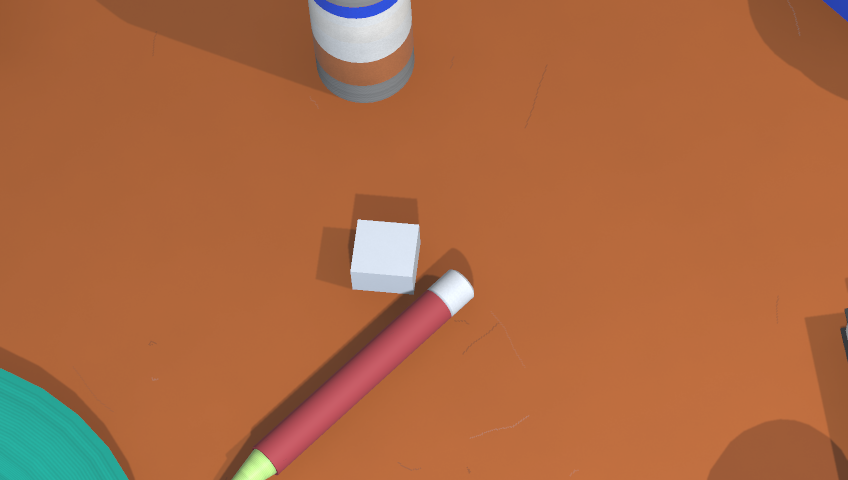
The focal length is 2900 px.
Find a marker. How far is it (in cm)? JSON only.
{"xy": [357, 377], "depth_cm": 122.6}
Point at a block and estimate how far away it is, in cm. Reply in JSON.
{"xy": [385, 257], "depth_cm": 125.0}
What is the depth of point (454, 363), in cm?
124.4
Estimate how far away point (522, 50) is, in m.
1.317
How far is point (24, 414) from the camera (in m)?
1.225
